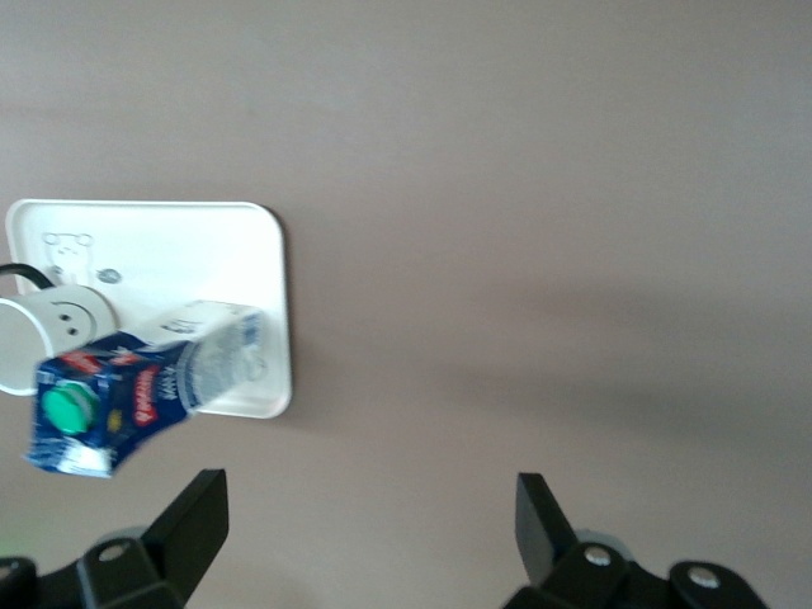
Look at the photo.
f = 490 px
Prompt: Suppose we store range-from-camera for the green cap @ column 69, row 405 and the white cup @ column 48, row 322. Which gets the maximum of the two ranges, the white cup @ column 48, row 322 or the green cap @ column 69, row 405?
Response: the white cup

Prompt: Which wording, closer to or farther from, turns 'the green cap @ column 69, row 405 is ___ the lens than the white cup @ column 48, row 322' into a correct statement?
Response: closer to

Prompt: Which side border of the image, left or right, has less space between it and the green cap @ column 69, row 405?
Response: left

